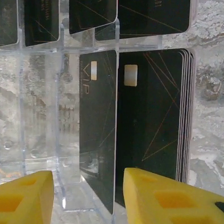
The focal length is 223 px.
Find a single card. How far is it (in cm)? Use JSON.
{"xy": [97, 147], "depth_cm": 12.8}
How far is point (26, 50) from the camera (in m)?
0.19
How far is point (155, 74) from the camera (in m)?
0.10
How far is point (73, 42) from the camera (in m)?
0.19
